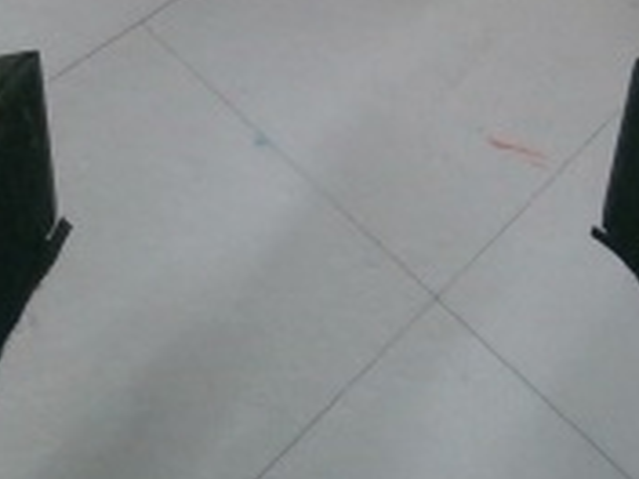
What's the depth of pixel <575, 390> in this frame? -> Close to 15.6cm.
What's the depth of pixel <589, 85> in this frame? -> Close to 19.0cm.
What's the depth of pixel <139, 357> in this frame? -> Close to 14.8cm.
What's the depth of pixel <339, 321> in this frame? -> Close to 15.6cm.
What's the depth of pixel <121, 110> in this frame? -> Close to 17.0cm.
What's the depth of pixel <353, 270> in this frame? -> Close to 16.1cm.
